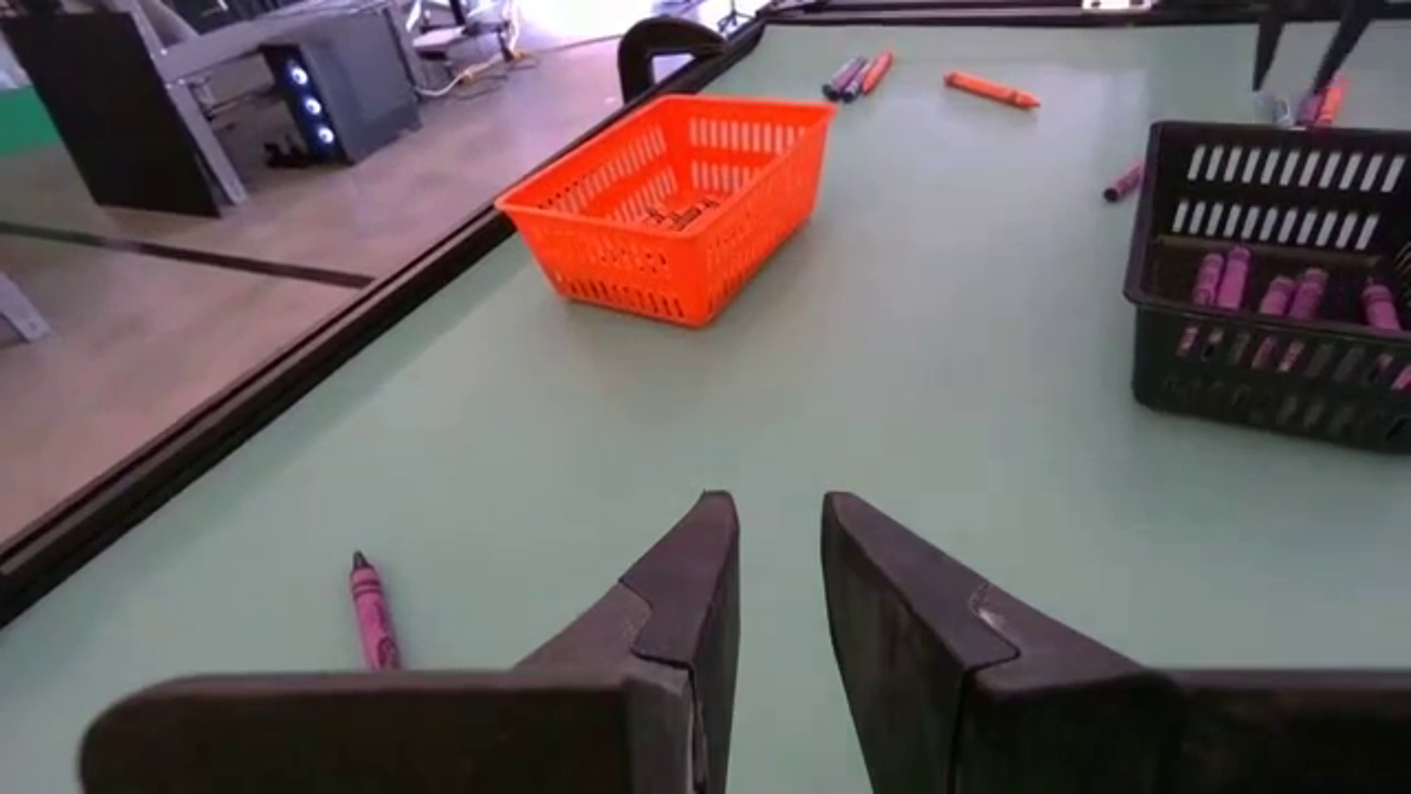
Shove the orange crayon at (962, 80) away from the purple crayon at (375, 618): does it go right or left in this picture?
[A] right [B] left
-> A
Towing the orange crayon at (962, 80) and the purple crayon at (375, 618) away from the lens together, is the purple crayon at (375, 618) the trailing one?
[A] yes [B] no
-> A
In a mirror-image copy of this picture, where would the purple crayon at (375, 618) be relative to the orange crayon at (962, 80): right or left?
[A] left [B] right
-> B
